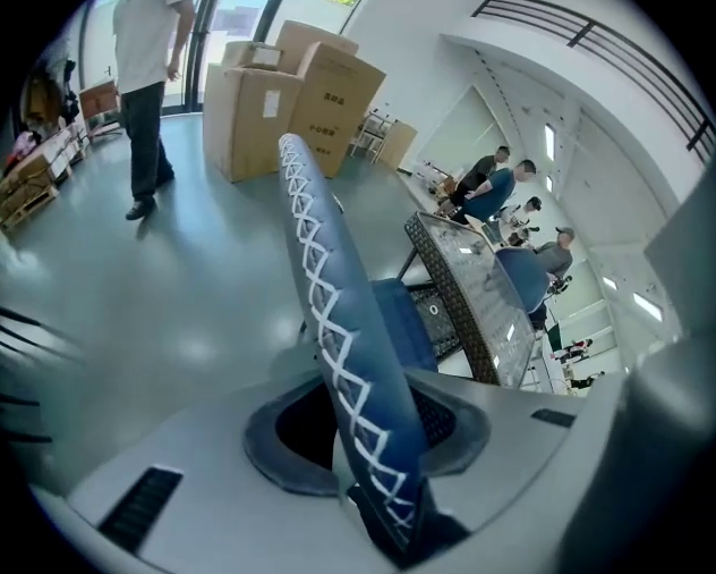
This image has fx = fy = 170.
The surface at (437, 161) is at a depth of 3.57 metres.
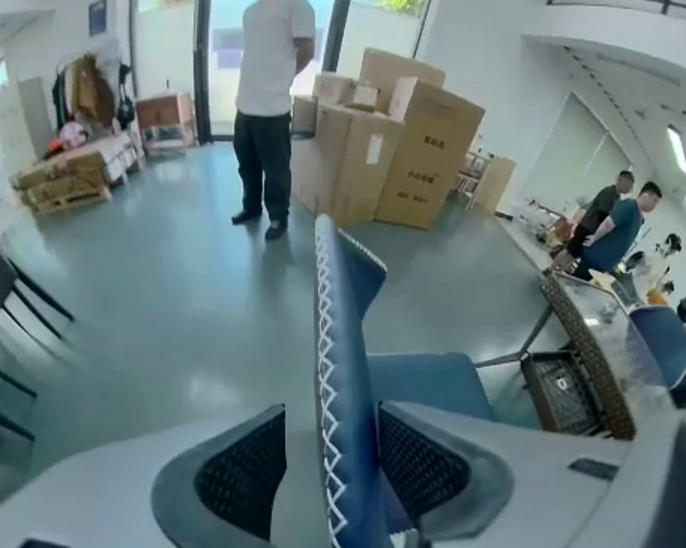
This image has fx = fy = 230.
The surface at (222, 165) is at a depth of 2.28 metres.
